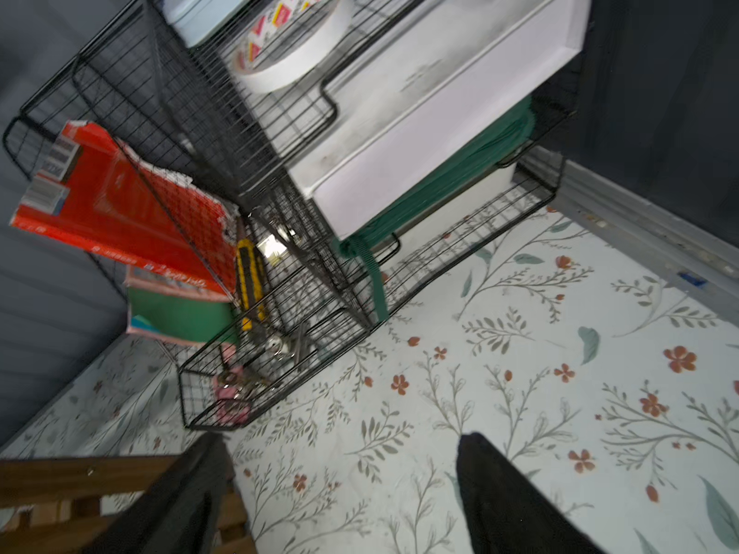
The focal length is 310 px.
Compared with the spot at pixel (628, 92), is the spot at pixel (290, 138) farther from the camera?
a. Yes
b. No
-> b.
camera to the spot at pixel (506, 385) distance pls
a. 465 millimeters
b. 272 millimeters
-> b.
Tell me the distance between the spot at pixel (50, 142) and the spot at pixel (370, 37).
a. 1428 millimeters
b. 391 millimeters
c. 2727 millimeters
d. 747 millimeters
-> b.
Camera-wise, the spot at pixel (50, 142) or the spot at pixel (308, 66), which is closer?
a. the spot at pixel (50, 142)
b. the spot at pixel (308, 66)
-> b.
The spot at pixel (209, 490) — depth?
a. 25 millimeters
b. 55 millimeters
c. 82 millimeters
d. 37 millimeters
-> c.
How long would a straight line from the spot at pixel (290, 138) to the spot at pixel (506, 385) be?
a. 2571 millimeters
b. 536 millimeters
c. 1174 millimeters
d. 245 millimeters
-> d.
